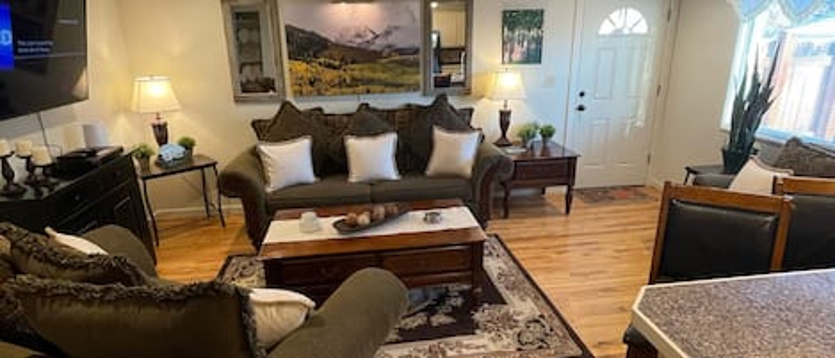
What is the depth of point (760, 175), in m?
2.51
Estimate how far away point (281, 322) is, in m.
1.34
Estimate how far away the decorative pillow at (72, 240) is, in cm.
166.5
